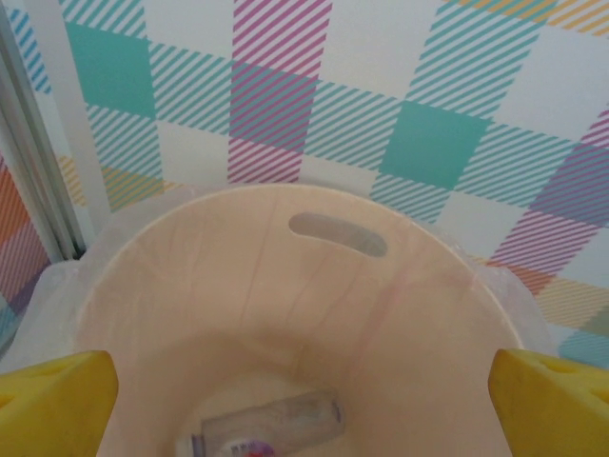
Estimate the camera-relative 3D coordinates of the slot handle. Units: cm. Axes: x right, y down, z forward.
(3.5, 0.5, 33.7)
